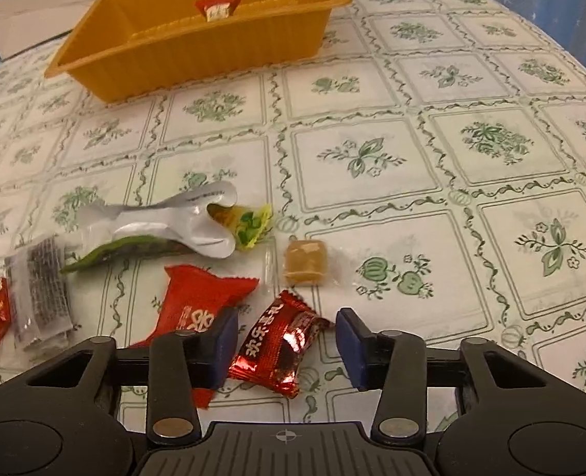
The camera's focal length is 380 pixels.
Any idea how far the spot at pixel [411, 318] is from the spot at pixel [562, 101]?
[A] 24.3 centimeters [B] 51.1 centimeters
[A] 24.3 centimeters
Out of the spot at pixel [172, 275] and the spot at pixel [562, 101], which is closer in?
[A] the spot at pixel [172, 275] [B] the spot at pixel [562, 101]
[A] the spot at pixel [172, 275]
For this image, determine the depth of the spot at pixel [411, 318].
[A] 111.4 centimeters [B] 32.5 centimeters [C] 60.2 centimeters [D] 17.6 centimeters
[D] 17.6 centimeters
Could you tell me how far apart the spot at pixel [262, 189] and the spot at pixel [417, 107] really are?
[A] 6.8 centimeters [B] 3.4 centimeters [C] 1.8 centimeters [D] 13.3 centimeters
[D] 13.3 centimeters
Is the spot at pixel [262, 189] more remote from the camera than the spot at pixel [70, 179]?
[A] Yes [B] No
[B] No
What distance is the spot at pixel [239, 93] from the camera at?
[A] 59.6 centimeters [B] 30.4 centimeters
[B] 30.4 centimeters
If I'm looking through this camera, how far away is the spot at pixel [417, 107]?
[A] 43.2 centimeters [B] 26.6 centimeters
[B] 26.6 centimeters
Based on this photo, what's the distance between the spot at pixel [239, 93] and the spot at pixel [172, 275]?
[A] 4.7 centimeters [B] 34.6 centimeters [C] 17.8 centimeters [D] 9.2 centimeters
[C] 17.8 centimeters
